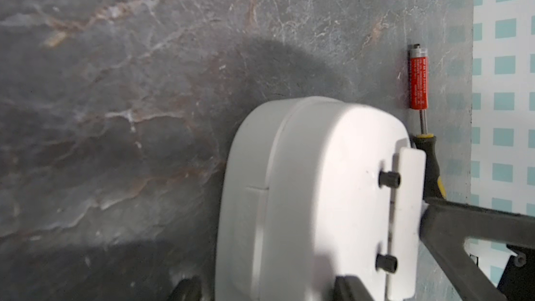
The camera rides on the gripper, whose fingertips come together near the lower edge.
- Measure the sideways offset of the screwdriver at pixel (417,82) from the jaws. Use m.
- Right by 0.130 m
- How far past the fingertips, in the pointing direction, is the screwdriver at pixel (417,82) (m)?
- 0.189 m
